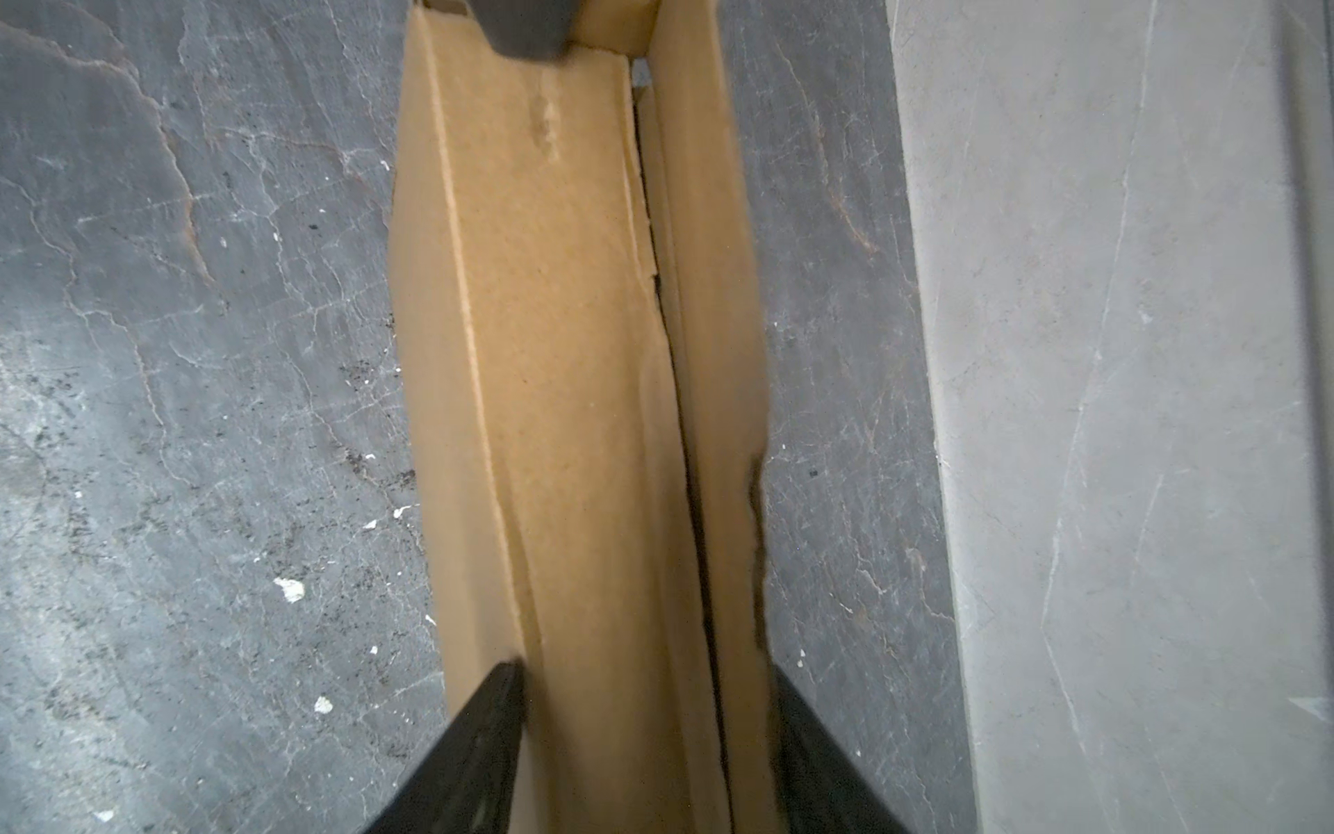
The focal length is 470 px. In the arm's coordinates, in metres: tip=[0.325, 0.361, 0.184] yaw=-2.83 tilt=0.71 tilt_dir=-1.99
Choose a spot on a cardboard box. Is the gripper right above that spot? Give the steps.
Cardboard box: at (530, 265)
Spot straight below the gripper: (631, 686)
Gap right in the picture ≈ -0.022 m
Gap up in the picture ≈ 0.076 m
Picture right, in the arm's axes = (cos(yaw), sin(yaw)) = (cos(-2.83), sin(-2.83)) = (-0.952, -0.307)
Picture up, in the arm's axes = (-sin(yaw), cos(yaw)) = (0.307, -0.952)
Move = gap right × picture right + gap up × picture up = -0.022 × (-0.952, -0.307) + 0.076 × (0.307, -0.952) = (0.044, -0.066) m
New position = tip + move = (0.325, 0.361) + (0.044, -0.066) = (0.369, 0.295) m
Length of the move = √(0.044² + (-0.066)²) = 0.079 m
Lined up (within 0.02 m)? 0.079 ≥ 0.02, so no
